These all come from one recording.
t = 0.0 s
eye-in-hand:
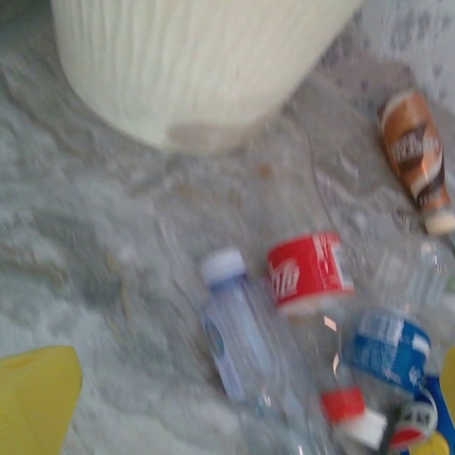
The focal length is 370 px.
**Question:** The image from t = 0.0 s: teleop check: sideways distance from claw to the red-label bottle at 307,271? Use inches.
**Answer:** 1.4 to the right

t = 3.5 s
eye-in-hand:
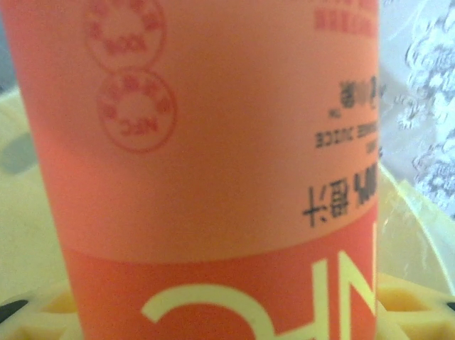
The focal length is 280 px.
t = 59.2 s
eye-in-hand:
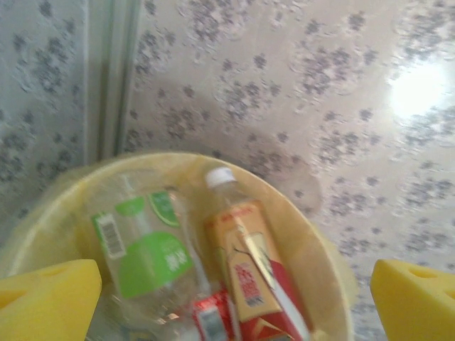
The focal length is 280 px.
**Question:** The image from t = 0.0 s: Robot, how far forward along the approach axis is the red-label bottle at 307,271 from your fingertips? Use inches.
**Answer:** 6.2

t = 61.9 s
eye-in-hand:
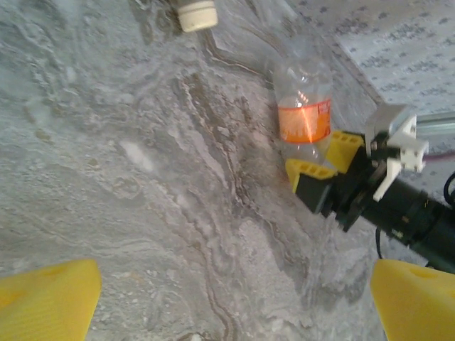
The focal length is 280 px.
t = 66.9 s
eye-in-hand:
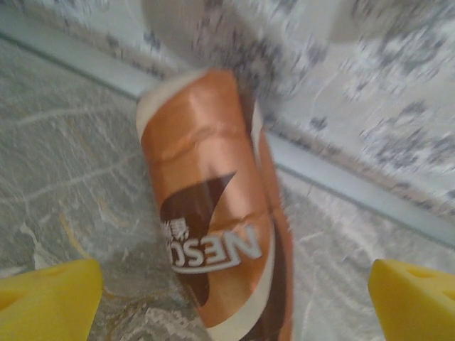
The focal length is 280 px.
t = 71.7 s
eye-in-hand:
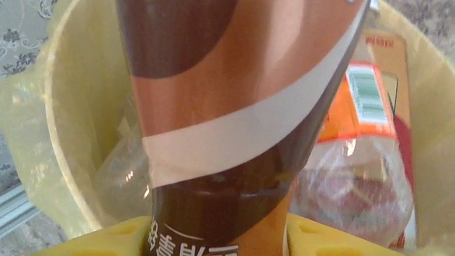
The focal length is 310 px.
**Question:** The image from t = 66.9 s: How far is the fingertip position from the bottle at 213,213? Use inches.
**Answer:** 0.9

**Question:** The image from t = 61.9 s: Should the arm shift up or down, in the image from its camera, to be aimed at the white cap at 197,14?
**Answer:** up

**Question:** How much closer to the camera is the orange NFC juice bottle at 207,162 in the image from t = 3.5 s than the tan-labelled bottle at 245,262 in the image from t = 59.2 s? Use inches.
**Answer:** 8.1

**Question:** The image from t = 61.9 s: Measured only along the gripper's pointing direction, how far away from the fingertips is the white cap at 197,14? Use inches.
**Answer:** 7.4

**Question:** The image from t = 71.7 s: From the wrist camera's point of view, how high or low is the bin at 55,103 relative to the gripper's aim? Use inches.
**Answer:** 0.9 up

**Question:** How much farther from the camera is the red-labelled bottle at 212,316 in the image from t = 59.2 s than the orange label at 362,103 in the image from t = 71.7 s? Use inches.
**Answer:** 4.7

